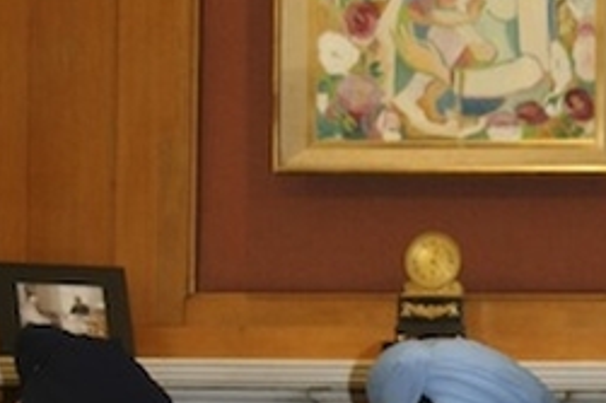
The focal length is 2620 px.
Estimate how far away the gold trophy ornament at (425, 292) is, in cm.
495.7
